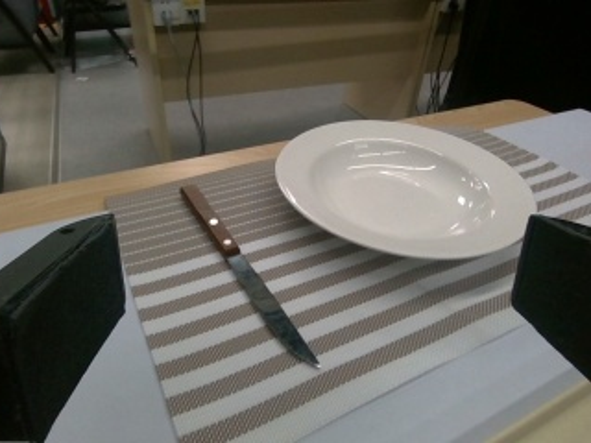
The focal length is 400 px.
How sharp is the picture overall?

Slightly soft and grainy

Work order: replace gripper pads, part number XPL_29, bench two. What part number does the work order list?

XPL_29

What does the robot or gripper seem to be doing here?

It seems to be approaching a place setting, perhaps to pick up or arrange something on it.

Can you tell how far the spot at [279, 82] is from the camera? I need it in m. A rough figure will do.

1.63m

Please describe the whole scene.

A white, wide-rimmed dish and a knife with a brown handle rest on a striped placemat on a table. Two dark gripper fingers reach in from the left and right edges. Behind the table are a wooden furniture panel, hanging cables and a grey floor.

Who is nearer to the camera, the spot at [327, 377] or the knife at [244, 272]?

the spot at [327, 377]

depth check: the spot at [425, 194] vs the spot at [261, 360], which is farther

the spot at [425, 194]

